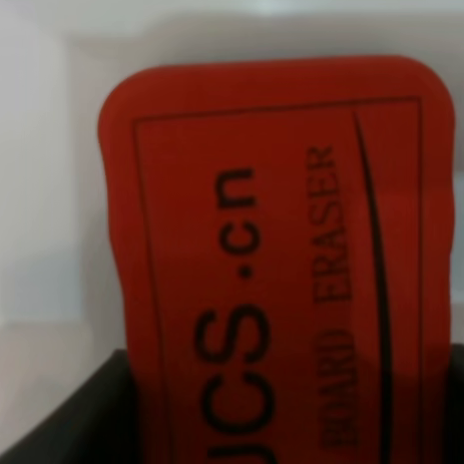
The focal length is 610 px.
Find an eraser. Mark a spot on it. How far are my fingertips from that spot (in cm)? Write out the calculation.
Where the fingertips would meet: at (286, 376), depth: about 12.0 cm
Eraser: at (277, 253), depth: about 9.2 cm
Ahead = object depth - fingertip depth = 9.2 - 12.0 = -2.8 cm
Right of the fingertips: about -0.2 cm
Down from the fingertips: about -2.6 cm
Distance = sqrt(ahead^2 + right^2 + down^2) = sqrt((-2.8)^2 + (-0.2)^2 + (-2.6)^2) = 3.8 cm
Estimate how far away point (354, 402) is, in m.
0.096
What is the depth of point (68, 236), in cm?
12.4
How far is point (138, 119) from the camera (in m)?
0.088
